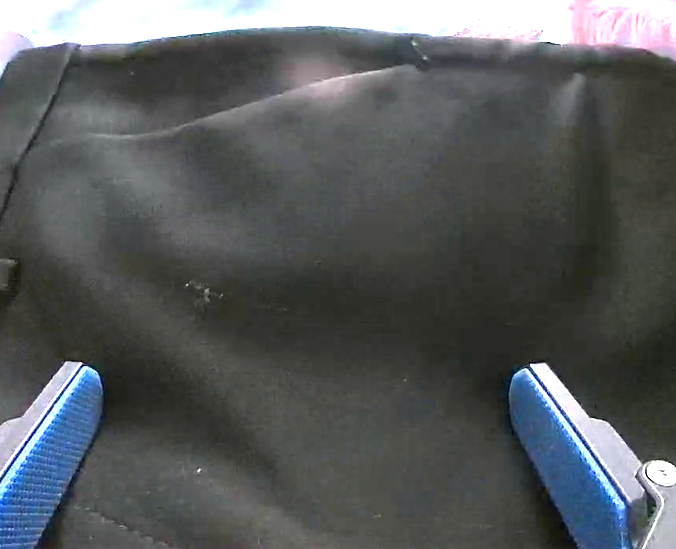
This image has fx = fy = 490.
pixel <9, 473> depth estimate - 6.5 cm
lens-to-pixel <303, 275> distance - 11.1 cm
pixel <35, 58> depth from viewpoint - 15.8 cm
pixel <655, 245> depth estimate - 11.0 cm
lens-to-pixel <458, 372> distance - 10.5 cm
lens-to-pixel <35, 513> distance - 7.0 cm
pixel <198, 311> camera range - 10.9 cm
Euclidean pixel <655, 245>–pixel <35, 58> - 23.0 cm
